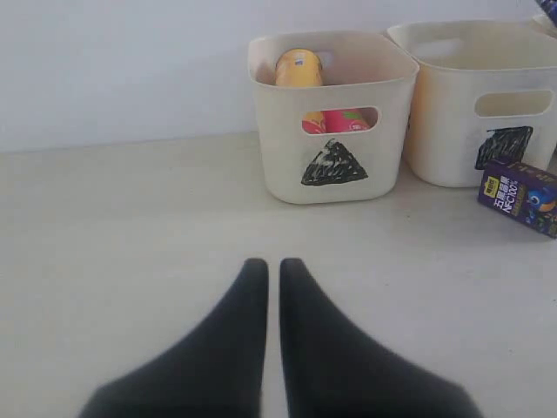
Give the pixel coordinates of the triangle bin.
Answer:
(331, 114)

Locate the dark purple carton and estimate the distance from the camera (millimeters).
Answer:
(521, 196), 437 millimeters

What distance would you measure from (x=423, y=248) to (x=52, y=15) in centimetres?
56.5

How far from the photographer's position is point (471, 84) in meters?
0.429

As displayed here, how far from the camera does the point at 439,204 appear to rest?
48.8 cm

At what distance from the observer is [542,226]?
16.84 inches

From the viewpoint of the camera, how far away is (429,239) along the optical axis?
437 millimetres

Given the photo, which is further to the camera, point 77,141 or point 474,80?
point 77,141

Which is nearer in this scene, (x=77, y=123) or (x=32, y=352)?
(x=32, y=352)

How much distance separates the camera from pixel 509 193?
0.448 metres

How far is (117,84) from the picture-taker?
2.136ft

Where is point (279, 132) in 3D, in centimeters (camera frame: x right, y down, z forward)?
(0.3, -5.9, 44.9)

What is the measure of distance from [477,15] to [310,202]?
0.400 metres

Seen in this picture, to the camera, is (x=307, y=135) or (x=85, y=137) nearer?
(x=307, y=135)

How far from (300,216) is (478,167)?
0.682 feet

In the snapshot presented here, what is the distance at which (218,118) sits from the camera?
0.696m

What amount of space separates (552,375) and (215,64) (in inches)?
21.68

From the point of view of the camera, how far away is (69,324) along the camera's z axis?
37.7 centimetres

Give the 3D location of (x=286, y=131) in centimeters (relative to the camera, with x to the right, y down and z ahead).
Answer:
(1.0, -6.1, 44.5)
